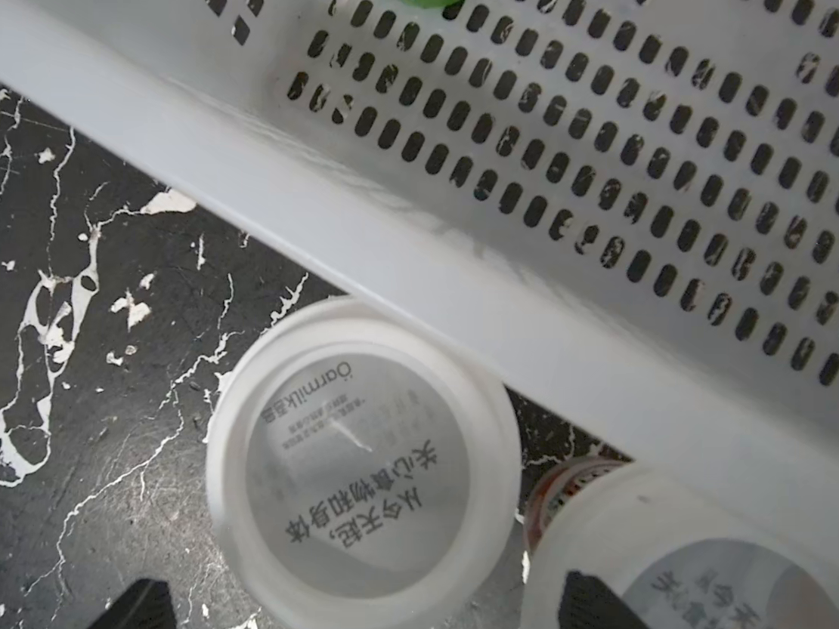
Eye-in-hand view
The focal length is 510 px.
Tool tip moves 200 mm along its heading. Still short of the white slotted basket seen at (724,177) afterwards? No.
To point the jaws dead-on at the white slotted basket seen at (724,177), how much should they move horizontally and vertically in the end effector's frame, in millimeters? 118 mm to the right, 50 mm up.
